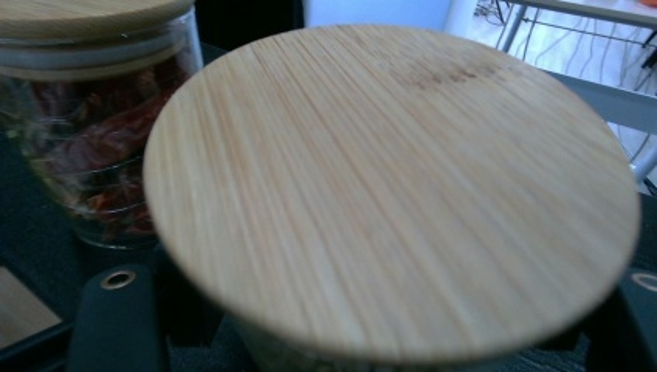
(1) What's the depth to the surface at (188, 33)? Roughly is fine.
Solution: 10 centimetres or so.
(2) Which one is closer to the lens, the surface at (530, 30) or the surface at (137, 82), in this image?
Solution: Should be the surface at (137, 82).
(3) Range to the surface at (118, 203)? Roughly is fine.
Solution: The surface at (118, 203) sits about 11 centimetres away.
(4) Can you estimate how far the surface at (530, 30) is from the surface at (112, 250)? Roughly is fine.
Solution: Approximately 221 centimetres.
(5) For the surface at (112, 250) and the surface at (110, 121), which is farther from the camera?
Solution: That's the surface at (112, 250).
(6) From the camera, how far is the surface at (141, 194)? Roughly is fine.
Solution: Maybe 11 centimetres.
